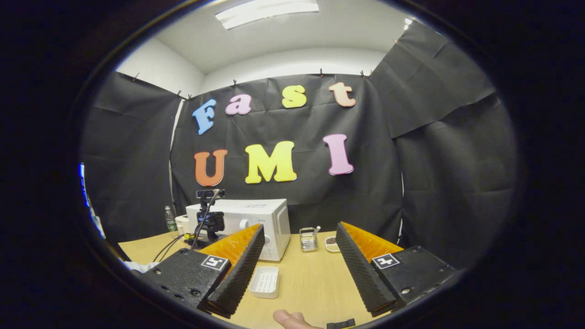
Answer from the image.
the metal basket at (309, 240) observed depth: 0.613 m
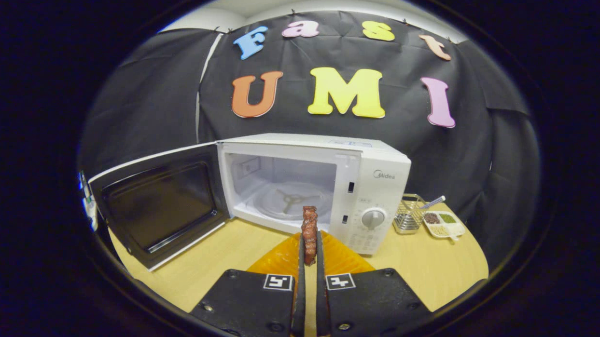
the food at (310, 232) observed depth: 0.126 m
